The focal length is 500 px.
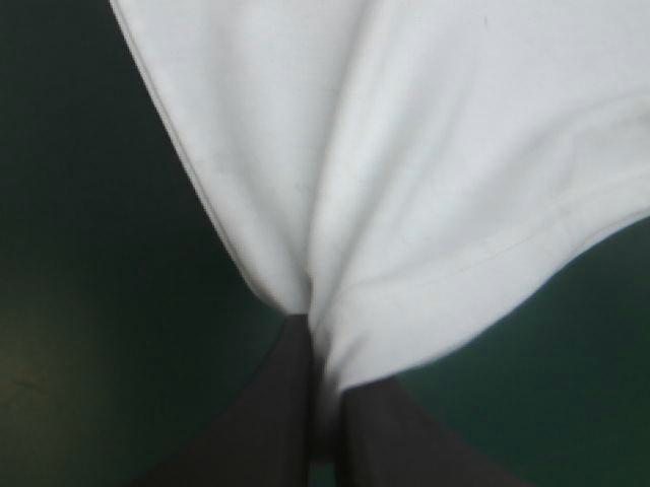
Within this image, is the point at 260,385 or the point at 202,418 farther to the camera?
the point at 202,418

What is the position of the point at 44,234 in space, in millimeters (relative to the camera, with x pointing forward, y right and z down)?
(279, -152, 9)

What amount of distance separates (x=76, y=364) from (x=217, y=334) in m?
0.08

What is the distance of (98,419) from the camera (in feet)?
0.92

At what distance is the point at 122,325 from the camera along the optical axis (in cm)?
28.3

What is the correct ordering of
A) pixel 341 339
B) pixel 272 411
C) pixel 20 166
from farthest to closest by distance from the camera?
pixel 20 166
pixel 341 339
pixel 272 411

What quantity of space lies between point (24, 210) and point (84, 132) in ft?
0.18

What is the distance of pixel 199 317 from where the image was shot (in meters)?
0.29

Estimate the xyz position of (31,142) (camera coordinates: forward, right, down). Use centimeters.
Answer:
(28.0, -15.9, -4.2)

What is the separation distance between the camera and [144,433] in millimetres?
285

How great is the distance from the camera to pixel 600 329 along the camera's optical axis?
12.91 inches

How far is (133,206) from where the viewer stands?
0.937 ft

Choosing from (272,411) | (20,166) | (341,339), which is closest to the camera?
(272,411)

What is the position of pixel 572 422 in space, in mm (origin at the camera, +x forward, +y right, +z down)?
(322, 160, 130)

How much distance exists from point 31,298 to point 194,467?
26.0 centimetres

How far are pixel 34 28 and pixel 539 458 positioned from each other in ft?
1.29

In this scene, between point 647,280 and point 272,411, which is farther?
point 647,280

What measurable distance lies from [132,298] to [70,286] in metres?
0.03

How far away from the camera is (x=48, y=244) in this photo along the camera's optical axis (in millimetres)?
279

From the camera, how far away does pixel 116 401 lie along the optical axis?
0.28m

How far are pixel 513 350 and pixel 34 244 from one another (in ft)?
0.95

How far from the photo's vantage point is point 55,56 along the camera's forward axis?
0.28m

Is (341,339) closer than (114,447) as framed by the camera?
Yes
